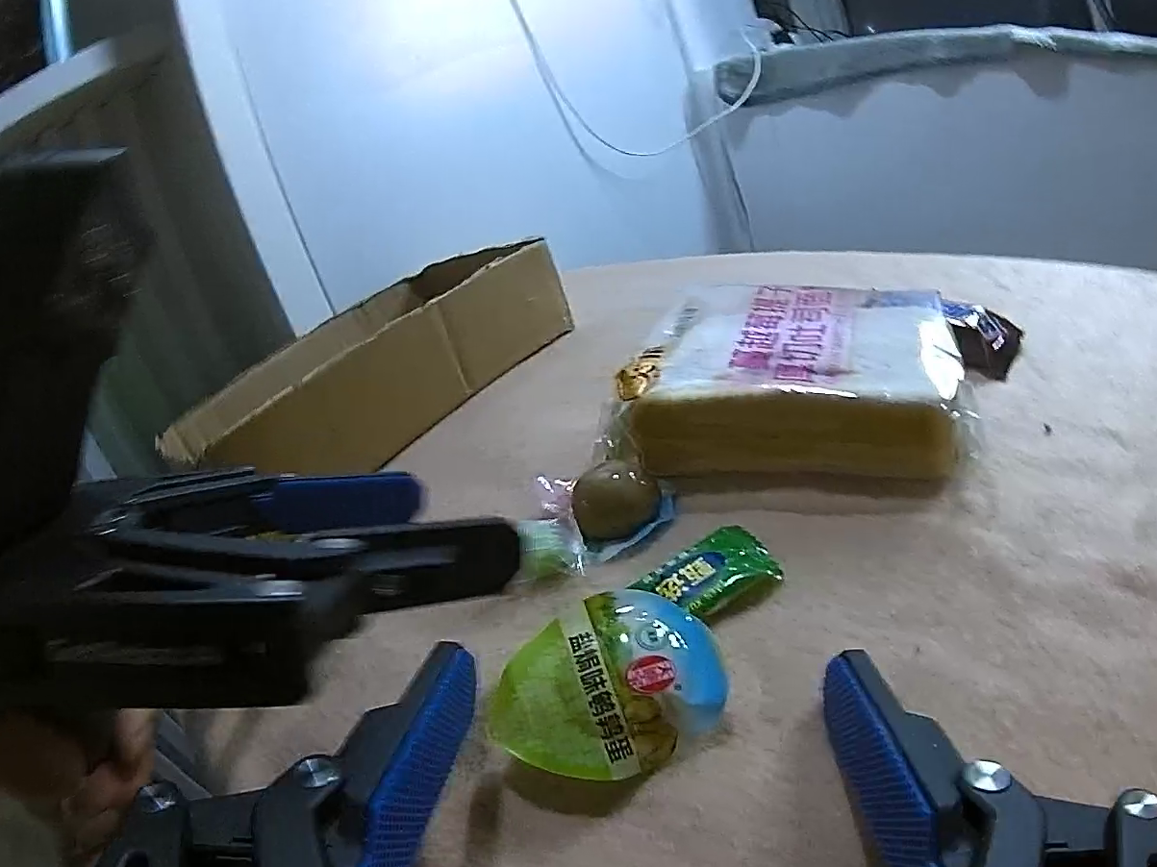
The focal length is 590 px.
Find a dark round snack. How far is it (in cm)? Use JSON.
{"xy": [616, 499], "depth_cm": 18.1}
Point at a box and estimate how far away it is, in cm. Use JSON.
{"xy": [360, 386], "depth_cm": 26.0}
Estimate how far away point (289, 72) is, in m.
0.308
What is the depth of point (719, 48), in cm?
72.2
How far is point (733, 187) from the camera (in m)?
0.773
